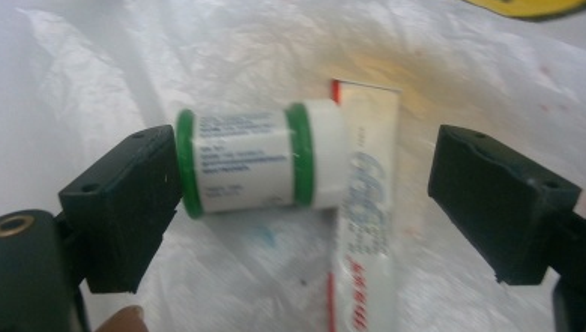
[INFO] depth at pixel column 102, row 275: 6.8cm
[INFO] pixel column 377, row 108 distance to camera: 15.4cm
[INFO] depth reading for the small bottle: 10.6cm
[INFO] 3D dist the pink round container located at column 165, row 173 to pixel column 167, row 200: Not in view
